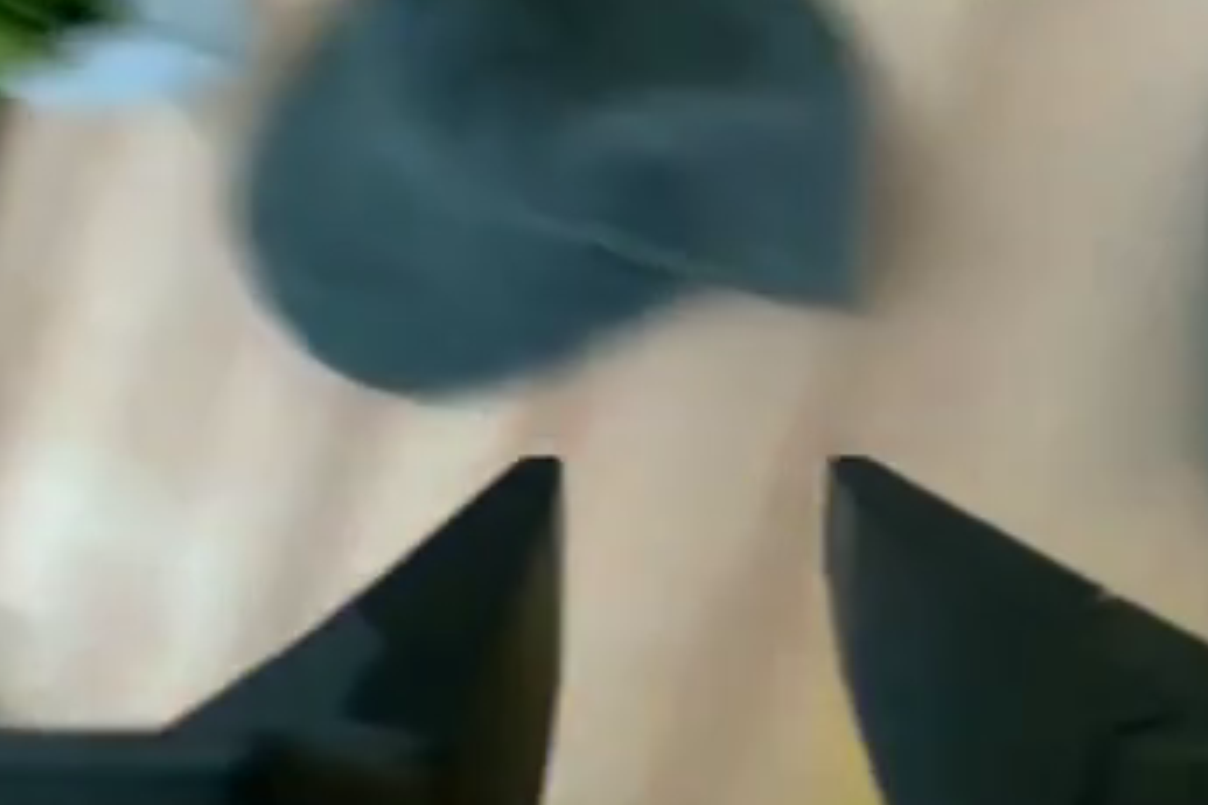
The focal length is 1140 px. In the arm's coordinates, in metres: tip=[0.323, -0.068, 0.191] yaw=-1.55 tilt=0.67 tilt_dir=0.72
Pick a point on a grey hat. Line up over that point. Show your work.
Grey hat: pixel (568, 127)
Where the gripper would land: (1010, 498)
Gap right in the picture ≈ -0.103 m
Gap up in the picture ≈ 0.100 m
Picture right, in the arm's axes = (cos(yaw), sin(yaw)) = (cos(-1.55), sin(-1.55)) = (0.021, -1.000)
Picture up, in the arm's axes = (-sin(yaw), cos(yaw)) = (1.000, 0.021)
Move = gap right × picture right + gap up × picture up = -0.103 × (0.021, -1.000) + 0.100 × (1.000, 0.021) = (0.098, 0.105) m
Goal = tip + move = (0.323, -0.068) + (0.098, 0.105) = (0.421, 0.037) m
Distance to move = √(0.098² + 0.105²) = 0.144 m
Lined up to begin with (within 0.02 m)? 0.144 ≥ 0.02, so no
